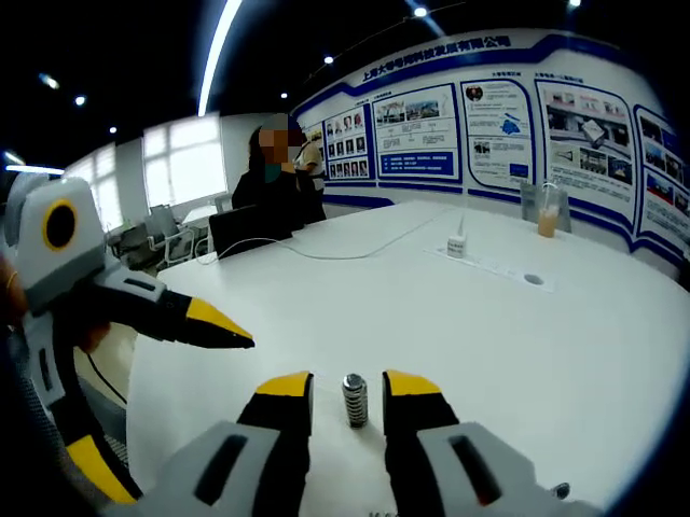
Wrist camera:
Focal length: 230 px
1. Estimate depth: the spring at (x=355, y=400). A rough figure will do. Say it as you would aloud.
thirteen centimetres
2. What's the depth of the spot at pixel (x=336, y=222) in this frame? A rough figure will do. Say it as you would aloud.
seventy-seven centimetres
3. camera to the spot at pixel (x=345, y=195) distance pls
A rough figure will do. Say it as you would aloud.
three hundred fifty-one centimetres
4. If you stretched a string from the spring at (x=355, y=400) straight to the spot at pixel (x=201, y=421), how long would it be? A rough figure will do. Say it as you would aloud.
fifteen centimetres
